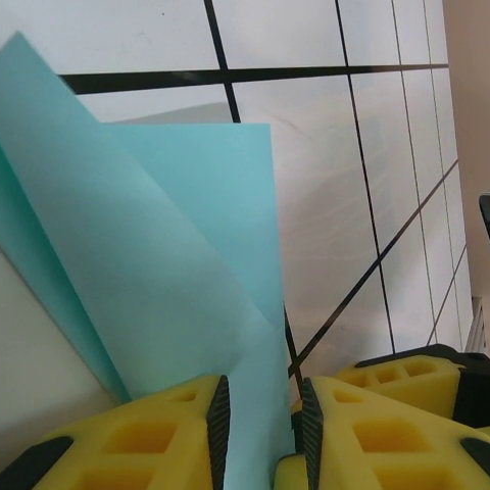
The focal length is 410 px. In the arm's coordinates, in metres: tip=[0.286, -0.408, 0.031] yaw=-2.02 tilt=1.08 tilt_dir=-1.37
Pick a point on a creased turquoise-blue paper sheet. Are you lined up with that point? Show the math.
Creased turquoise-blue paper sheet: pixel (141, 242)
Spot straight below the gripper: (196, 382)
Gap right in the image ≈ -0.025 m
Gap up in the image ≈ 0.033 m
Image right, in the arm's axes = (cos(yaw), sin(yaw)) = (cos(-2.02), sin(-2.02)) = (-0.434, -0.901)
Image up, in the arm's axes = (-sin(yaw), cos(yaw)) = (0.901, -0.434)
Move = gap right × image right + gap up × image up = -0.025 × (-0.434, -0.901) + 0.033 × (0.901, -0.434) = (0.041, 0.008) m
New position = tip + move = (0.286, -0.408) + (0.041, 0.008) = (0.327, -0.400) m
Distance to move = √(0.041² + 0.008²) = 0.042 m
Lined up (within 0.02 m)? 0.042 ≥ 0.02, so no
